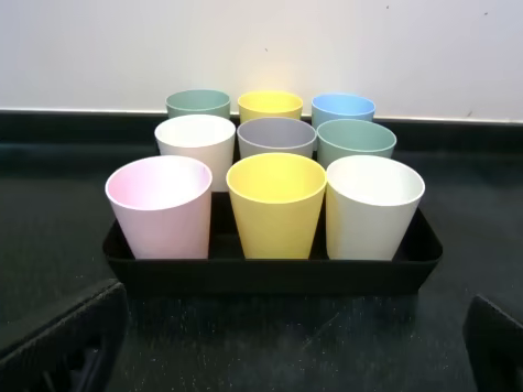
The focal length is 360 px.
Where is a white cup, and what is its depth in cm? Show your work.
Pixel: (374, 185)
Endpoints: (375, 156), (375, 259)
Size in the image = 259 − 156 = 103 px
Actual size ≈ 8.7 cm
Depth = focal length × actual size ÷ size in the image = 360 × 8.7 ÷ 103 = 30.4 cm
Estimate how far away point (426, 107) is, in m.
0.493
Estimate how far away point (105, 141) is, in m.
0.515
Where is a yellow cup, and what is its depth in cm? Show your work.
Pixel: (276, 181)
Endpoints: (276, 153), (276, 258)
Size in the image = 258 − 153 = 105 px
Actual size ≈ 8.7 cm
Depth = focal length × actual size ÷ size in the image = 360 × 8.7 ÷ 105 = 29.8 cm
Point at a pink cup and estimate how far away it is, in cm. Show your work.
Pixel: (156, 188)
Endpoints: (159, 156), (159, 258)
Size in the image = 258 − 156 = 102 px
Actual size ≈ 8.3 cm
Depth = focal length × actual size ÷ size in the image = 360 × 8.3 ÷ 102 = 29.3 cm
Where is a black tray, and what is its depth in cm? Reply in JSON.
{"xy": [222, 274], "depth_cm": 27.4}
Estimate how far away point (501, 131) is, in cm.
50.2
